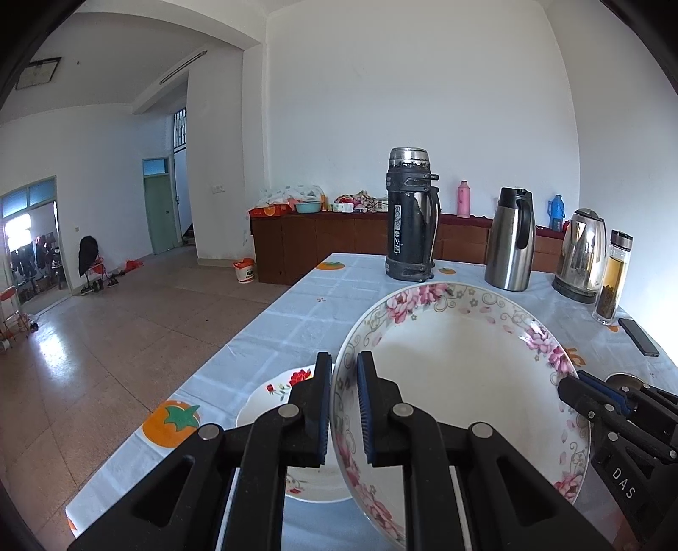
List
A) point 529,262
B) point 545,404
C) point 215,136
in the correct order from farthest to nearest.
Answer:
point 215,136, point 529,262, point 545,404

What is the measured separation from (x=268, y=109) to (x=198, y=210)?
6.061ft

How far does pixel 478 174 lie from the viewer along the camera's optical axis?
2132 millimetres

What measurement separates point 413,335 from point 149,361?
2.095 meters

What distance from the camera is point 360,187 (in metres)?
2.603

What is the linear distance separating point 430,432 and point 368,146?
281.6 centimetres

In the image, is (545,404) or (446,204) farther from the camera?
(446,204)

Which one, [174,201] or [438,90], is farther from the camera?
[174,201]

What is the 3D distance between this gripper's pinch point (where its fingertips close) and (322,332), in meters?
0.310

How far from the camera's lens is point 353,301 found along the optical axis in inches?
21.39

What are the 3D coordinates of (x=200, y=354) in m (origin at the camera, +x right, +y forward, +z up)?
(-1.026, 1.658, -0.456)

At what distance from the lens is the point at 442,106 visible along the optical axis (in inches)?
77.46

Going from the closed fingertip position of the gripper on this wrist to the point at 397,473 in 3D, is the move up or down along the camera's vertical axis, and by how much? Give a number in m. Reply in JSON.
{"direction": "down", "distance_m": 0.054}

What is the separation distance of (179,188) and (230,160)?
3134 mm

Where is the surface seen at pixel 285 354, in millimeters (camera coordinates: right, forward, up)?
(-86, 383, -94)

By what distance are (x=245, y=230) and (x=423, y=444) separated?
3373 mm

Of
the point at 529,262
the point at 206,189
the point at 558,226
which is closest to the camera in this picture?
the point at 529,262

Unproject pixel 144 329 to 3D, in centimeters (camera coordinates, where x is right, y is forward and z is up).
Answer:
(-188.3, 195.0, -35.3)

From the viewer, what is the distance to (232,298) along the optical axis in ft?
8.399

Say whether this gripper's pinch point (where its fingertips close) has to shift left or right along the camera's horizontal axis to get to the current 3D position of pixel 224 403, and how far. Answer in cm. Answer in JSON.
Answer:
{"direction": "left", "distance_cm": 14.7}

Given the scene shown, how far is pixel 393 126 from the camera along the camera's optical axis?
222.6cm

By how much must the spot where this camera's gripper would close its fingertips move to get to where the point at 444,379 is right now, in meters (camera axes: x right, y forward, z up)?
(0.064, 0.016, -0.019)

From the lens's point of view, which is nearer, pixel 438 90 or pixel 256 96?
pixel 438 90

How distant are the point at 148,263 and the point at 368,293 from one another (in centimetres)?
534.0

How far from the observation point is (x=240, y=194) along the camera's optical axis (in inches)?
119.93

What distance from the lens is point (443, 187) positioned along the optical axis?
7.563 feet

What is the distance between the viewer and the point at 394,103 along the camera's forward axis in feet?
6.942
